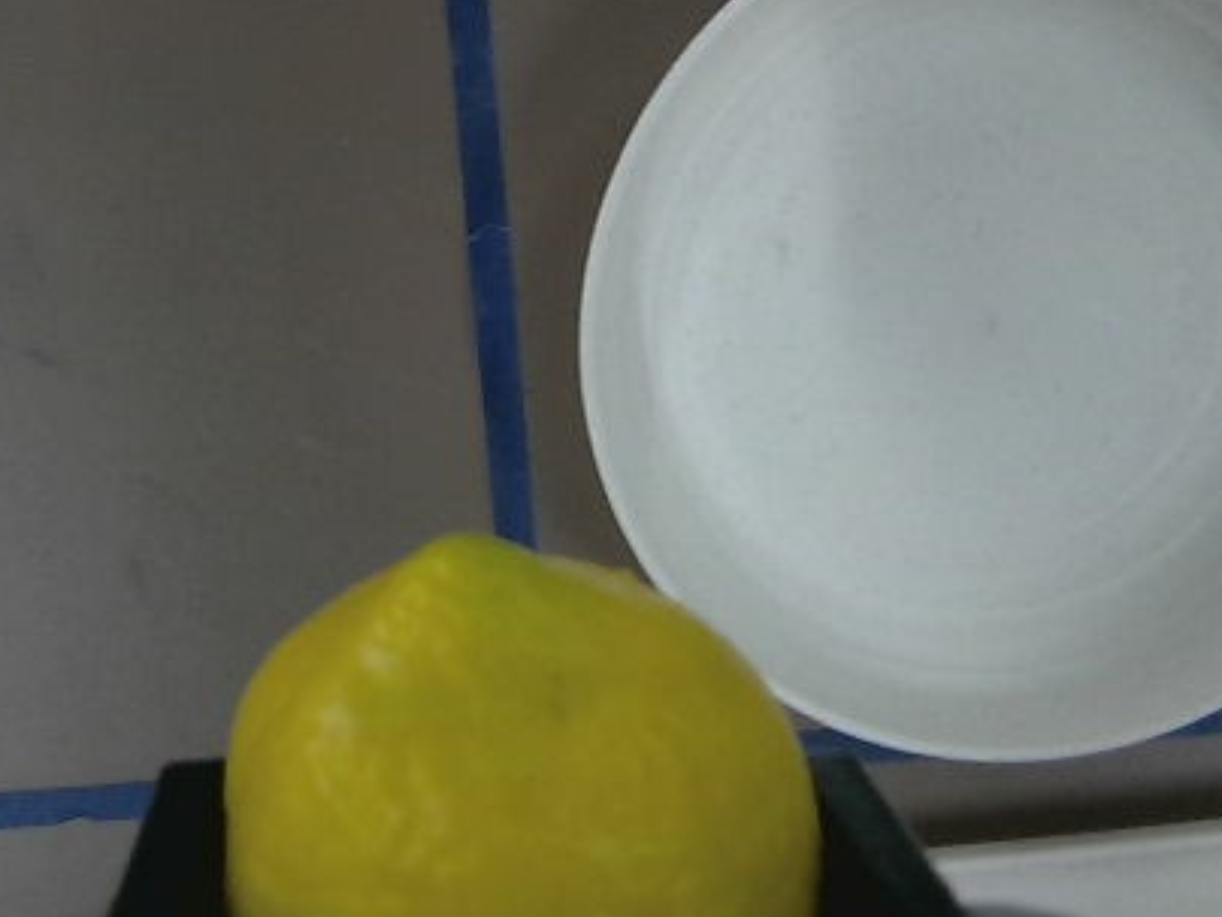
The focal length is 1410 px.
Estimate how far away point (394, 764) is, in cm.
12.4
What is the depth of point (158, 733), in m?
0.353
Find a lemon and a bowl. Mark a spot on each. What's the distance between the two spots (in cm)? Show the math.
Lemon: pixel (527, 827), depth ≈ 12.0 cm
Bowl: pixel (972, 322), depth ≈ 33.2 cm
Gap in the image plane ≈ 13.1 cm
Depth gap = 33.2 - 12.0 = 21.2 cm
Distance = √(gap in the image plane² + depth gap²) = √(13.1² + 21.2²) = 24.9 cm
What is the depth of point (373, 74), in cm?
32.7
